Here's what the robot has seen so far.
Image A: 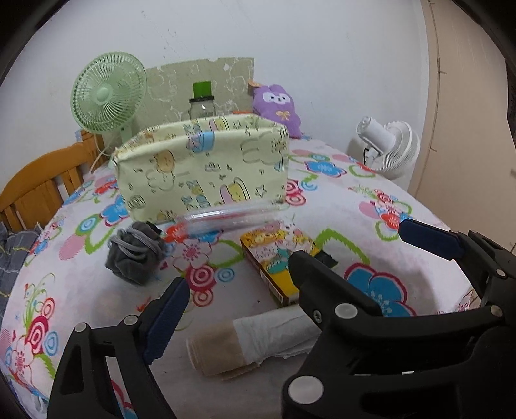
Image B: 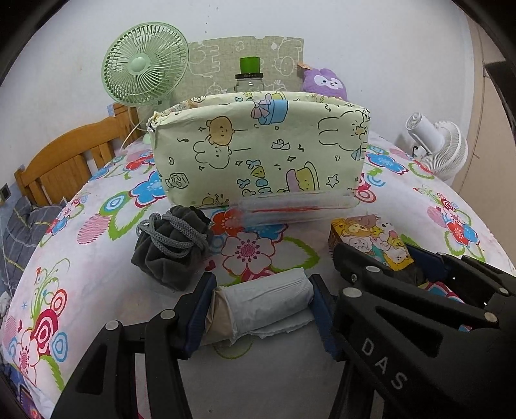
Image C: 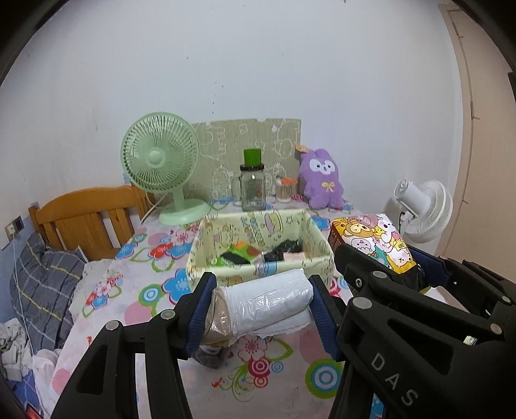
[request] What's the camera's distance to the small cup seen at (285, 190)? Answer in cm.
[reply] 64.8 cm.
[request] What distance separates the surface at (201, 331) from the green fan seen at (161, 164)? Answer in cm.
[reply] 45.0 cm.
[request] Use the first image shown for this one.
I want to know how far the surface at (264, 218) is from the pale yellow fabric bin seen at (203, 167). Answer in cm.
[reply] 8.5 cm.
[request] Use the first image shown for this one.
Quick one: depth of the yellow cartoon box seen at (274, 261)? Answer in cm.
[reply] 14.7 cm.
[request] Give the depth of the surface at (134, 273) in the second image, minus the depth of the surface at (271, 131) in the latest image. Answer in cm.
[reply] -49.9 cm.
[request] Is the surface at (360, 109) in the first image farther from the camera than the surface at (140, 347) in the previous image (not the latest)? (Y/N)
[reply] Y.
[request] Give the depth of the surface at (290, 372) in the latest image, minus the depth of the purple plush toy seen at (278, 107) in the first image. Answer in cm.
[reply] -33.1 cm.
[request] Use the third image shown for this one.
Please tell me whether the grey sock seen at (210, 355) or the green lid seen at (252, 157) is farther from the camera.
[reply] The green lid.
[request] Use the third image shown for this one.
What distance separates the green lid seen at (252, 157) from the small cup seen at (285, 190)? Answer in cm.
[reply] 16.9 cm.
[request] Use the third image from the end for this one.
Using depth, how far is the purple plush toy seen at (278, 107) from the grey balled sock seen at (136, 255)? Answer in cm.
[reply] 56.6 cm.
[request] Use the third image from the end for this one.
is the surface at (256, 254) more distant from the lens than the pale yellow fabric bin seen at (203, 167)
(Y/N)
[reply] N.
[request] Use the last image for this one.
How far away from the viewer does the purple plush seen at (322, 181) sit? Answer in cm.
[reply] 59.8 cm.
